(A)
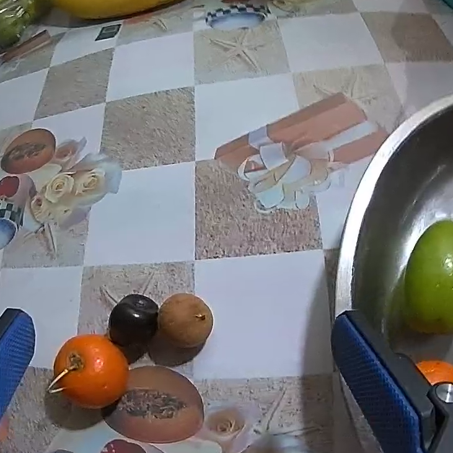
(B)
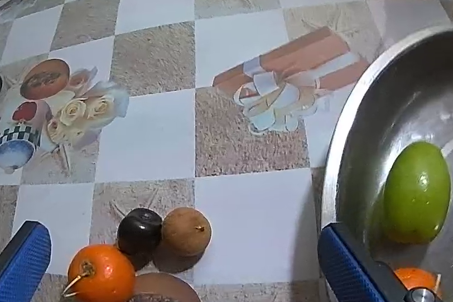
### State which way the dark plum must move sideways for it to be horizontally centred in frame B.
right

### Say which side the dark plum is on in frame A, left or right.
left

